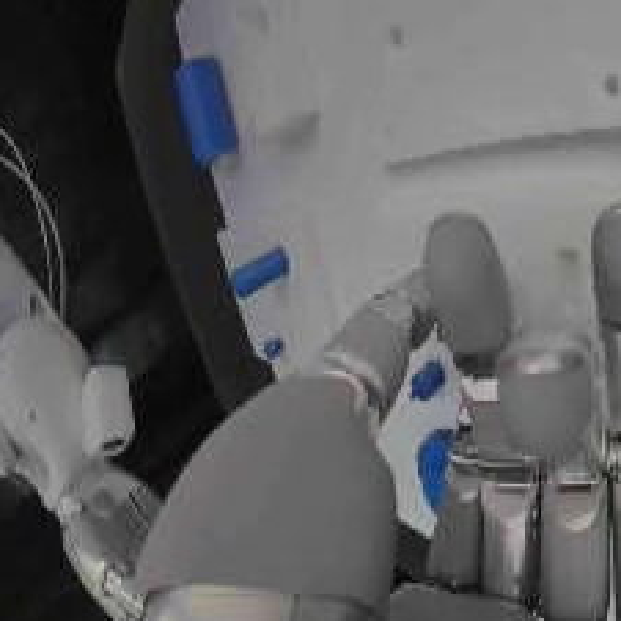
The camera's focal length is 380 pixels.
### The surface at column 567, row 149 — depth (meters)?
Around 0.095 m

### How much extra distance from the camera does the surface at column 292, row 182 have compared with the surface at column 314, row 17 (meters)?
Around 0.054 m

### Is distance camera to the surface at column 531, row 138 smaller than 0.068 m?
No

### Depth reading at the surface at column 578, row 111 (meters)?
Around 0.087 m

### Less than 0.54 m between the lens and the surface at column 262, row 215?
Yes

### How far from the camera would you say the surface at column 410, row 39 is (meters)?
Around 0.128 m

### What's the distance between the surface at column 410, row 39 and the surface at column 292, row 182 (meters)?
Around 0.105 m

### How far is the surface at column 314, row 17 located from the surface at column 578, row 111 (meters)?
Around 0.127 m

